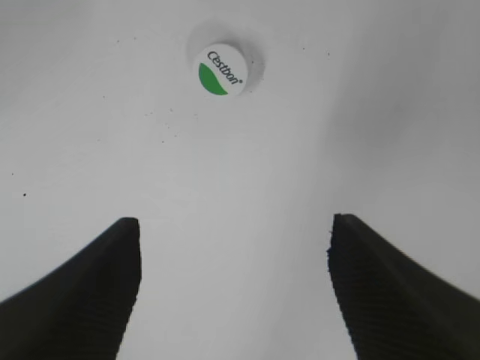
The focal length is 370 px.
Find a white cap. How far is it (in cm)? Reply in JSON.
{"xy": [220, 70], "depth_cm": 19.6}
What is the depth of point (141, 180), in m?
0.23
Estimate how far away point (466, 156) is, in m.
0.22
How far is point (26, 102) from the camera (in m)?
0.21
